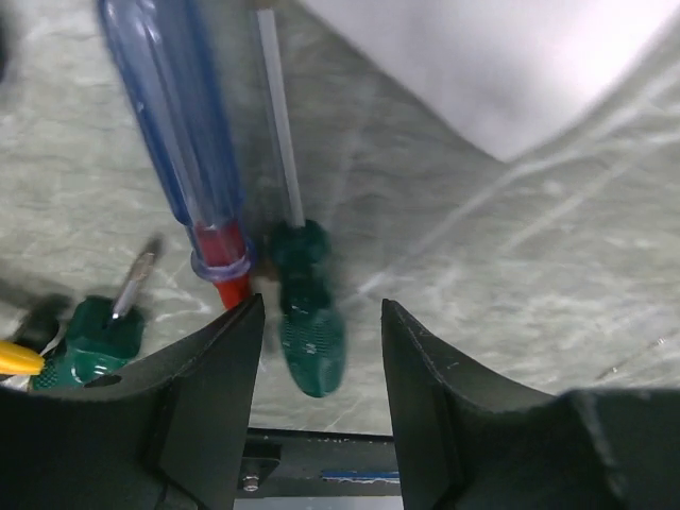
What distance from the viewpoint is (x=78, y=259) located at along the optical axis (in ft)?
0.471

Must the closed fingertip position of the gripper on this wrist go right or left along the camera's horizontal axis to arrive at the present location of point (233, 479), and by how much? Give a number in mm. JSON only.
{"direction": "left", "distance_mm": 22}

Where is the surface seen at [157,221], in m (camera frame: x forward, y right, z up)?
(0.135, -0.059, 0.012)

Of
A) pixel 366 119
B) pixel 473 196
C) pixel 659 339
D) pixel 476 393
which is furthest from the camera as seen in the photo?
pixel 659 339

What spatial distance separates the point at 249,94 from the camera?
108 millimetres

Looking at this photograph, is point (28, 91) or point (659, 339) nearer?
point (28, 91)

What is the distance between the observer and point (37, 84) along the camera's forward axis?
0.100 meters

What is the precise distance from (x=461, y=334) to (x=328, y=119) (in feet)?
0.443

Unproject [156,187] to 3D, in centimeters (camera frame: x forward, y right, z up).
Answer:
(12.6, -5.5, 2.1)

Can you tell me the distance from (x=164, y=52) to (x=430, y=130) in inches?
2.85

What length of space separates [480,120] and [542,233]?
6.1cm

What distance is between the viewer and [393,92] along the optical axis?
111 millimetres

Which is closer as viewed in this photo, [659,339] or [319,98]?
[319,98]

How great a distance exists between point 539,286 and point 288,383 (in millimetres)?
135

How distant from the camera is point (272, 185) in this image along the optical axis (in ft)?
0.425

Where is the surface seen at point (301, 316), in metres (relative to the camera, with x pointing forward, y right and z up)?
(0.150, -0.013, -0.021)

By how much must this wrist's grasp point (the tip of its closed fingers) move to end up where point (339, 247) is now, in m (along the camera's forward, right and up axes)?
(0.003, 0.006, 0.022)

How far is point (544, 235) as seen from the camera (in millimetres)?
159

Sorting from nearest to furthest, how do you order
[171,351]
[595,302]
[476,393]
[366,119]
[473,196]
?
[476,393], [171,351], [366,119], [473,196], [595,302]

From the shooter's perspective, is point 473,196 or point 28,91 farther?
point 473,196

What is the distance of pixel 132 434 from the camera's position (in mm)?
56

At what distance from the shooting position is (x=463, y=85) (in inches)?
4.40

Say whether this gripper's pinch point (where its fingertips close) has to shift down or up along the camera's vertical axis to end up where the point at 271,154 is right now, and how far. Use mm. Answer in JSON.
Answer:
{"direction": "up", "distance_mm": 48}

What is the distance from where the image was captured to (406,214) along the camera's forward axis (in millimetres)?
144

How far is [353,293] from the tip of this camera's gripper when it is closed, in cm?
2.7

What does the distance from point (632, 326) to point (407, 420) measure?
18.8 cm

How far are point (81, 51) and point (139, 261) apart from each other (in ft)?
0.235
